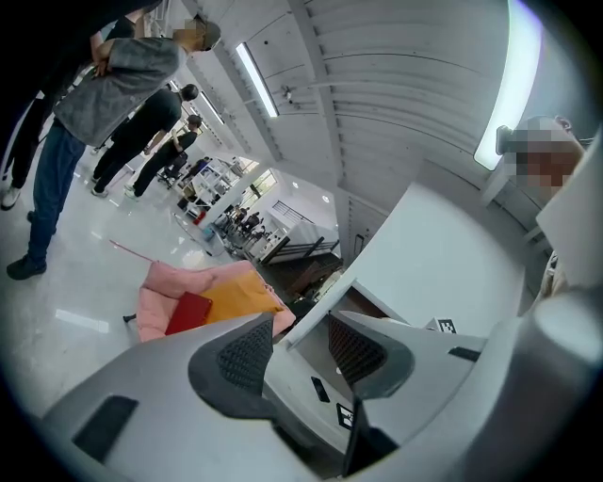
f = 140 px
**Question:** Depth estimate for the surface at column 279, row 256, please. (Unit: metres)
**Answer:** Approximately 4.896 m.

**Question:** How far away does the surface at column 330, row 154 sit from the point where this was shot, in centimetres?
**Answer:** The depth is 202.0 cm.

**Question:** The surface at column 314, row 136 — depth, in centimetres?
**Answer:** I'd say 216.6 cm.

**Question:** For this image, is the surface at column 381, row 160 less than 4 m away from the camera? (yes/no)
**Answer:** yes

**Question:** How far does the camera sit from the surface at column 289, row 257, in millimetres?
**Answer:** Looks like 5418 mm.

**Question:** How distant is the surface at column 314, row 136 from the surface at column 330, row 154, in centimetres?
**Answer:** Just about 56.1 cm.

